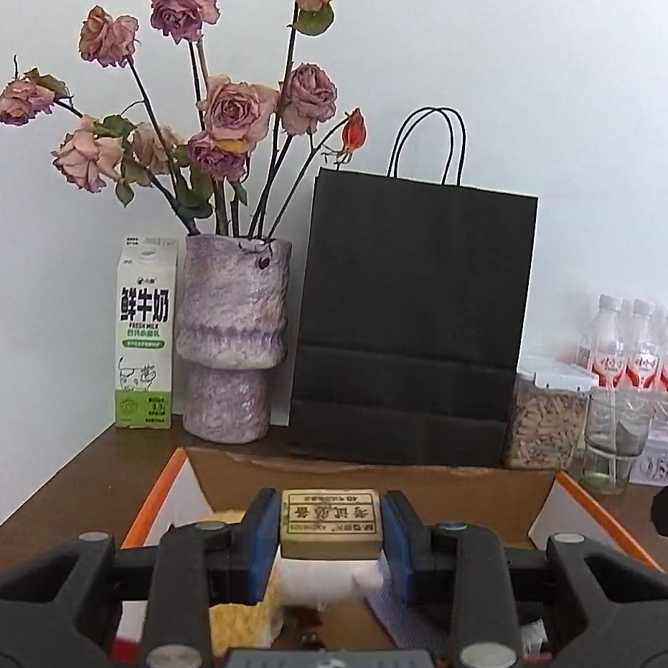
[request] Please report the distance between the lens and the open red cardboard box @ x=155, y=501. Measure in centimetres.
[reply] Around 32.9 cm.
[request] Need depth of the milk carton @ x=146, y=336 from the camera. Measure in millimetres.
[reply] 615 mm, roughly.
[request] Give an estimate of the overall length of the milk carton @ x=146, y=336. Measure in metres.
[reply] 0.235 m or so.
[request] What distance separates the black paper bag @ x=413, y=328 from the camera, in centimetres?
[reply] I'd estimate 59.6 cm.
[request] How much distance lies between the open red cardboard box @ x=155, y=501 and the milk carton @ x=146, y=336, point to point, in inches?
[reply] approx 13.0 in
